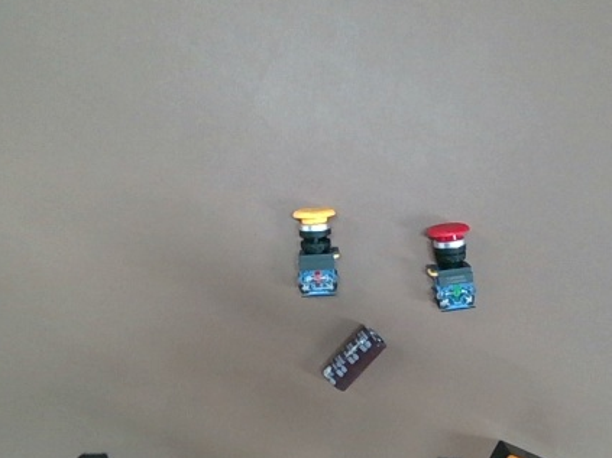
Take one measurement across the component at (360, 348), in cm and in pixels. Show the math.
Actual size: about 6.5 cm
Endpoints: (329, 380), (377, 332)
Size in the image = sqrt((377 - 329)^2 + (380 - 332)^2) = 68 px
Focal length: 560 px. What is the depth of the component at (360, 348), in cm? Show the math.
Depth = focal length * actual size / size in the image = 560 * 6.5 / 68 = 53.5 cm
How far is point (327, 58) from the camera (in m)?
0.509
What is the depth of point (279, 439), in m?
0.572
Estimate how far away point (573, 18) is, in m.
0.502
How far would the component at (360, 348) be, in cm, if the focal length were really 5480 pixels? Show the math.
Depth = focal length * actual size / size in the image = 5480 * 6.5 / 68 = 523.8 cm
